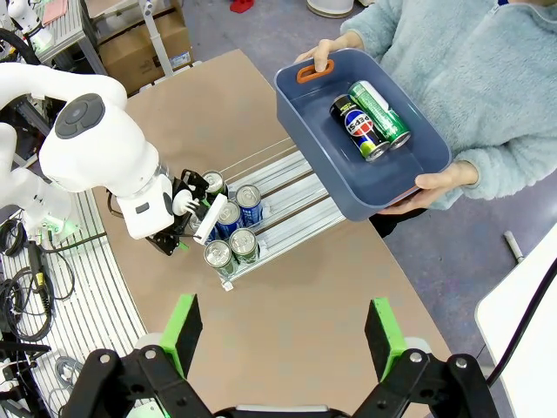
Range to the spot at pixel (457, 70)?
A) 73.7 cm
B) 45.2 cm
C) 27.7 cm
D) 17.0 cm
B)
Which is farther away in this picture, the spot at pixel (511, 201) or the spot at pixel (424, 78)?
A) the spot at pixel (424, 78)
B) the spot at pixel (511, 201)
B)
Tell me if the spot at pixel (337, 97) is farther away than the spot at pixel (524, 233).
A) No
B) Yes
A)
